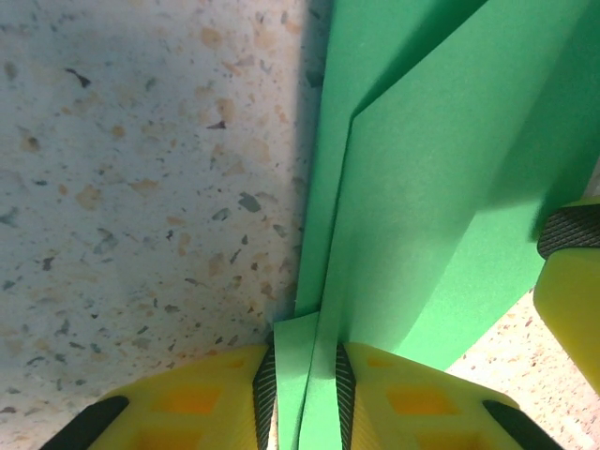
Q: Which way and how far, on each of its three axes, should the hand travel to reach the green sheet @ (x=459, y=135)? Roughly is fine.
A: Right: 1in / up: 2in / forward: 1in
